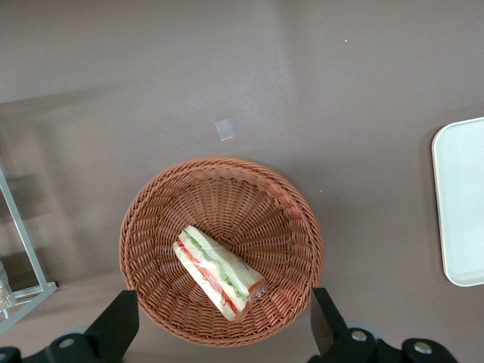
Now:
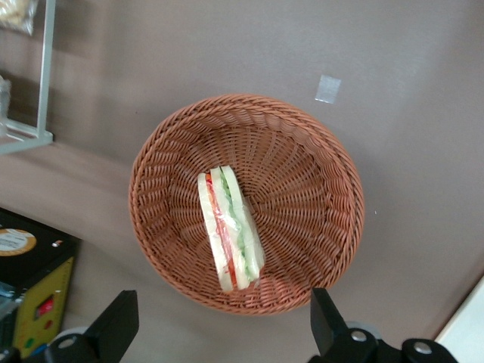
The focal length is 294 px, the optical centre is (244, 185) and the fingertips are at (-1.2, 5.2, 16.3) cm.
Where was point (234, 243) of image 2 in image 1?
[219, 279]
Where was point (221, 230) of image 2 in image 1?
[206, 275]
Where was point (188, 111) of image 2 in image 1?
[135, 205]
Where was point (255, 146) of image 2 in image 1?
[200, 199]
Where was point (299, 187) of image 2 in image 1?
[250, 208]
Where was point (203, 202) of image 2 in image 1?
[184, 263]
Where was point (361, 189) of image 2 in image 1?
[289, 183]
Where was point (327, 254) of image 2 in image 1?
[303, 245]
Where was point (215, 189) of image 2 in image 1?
[188, 248]
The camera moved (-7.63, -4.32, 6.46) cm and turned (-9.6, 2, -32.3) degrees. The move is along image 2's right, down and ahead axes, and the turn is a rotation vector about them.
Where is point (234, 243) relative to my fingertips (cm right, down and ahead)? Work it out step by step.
In image 1: (219, 279)
Lens distortion: small
Corrected for the turn = (219, 279) rotated by (9.6, -2, 32.3) degrees = (178, 200)
Shift in x = 178 - 234 = -56 px
Pixels from centre = 178 - 244 = -66 px
Depth = (focal length * move right - pixels from centre * move ahead) / shift = (294 * (-7.63) - (-66) * 6.46) / (-56) = (-2243.22 - (-426.36)) / (-56) = -1816.86 / (-56) = 32.4 cm
Right of the camera = (x - centre x) * depth / focal length = (234 - 244) * 32.4 / 294 = -1.1 cm
Down from the camera = (y - centre y) * depth / focal length = (243 - 185) * 32.4 / 294 = 6.4 cm
From the fingertips = (right, down, depth) - fingertips = (-1.1, 6.4, 32.4) - (-1.2, 5.2, 16.3) = (0.1, 1.2, 16.1) cm
Would the fingertips close on that exact spot? no
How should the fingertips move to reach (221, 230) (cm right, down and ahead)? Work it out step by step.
In image 1: (206, 275)
Lens distortion: small
Corrected for the turn = (206, 275) rotated by (9.6, -2, 32.3) degrees = (169, 190)
Shift in x = 169 - 221 = -52 px
Pixels from centre = 169 - 244 = -75 px
Depth = (focal length * move right - pixels from centre * move ahead) / shift = (294 * (-7.63) - (-75) * 6.46) / (-52) = (-2243.22 - (-484.5)) / (-52) = -1758.72 / (-52) = 33.8 cm
Right of the camera = (x - centre x) * depth / focal length = (221 - 244) * 33.8 / 294 = -2.6 cm
Down from the camera = (y - centre y) * depth / focal length = (230 - 185) * 33.8 / 294 = 5.2 cm
From the fingertips = (right, down, depth) - fingertips = (-2.6, 5.2, 33.8) - (-1.2, 5.2, 16.3) = (-1.4, 0.0, 17.5) cm
Would the fingertips close on that exact spot? no
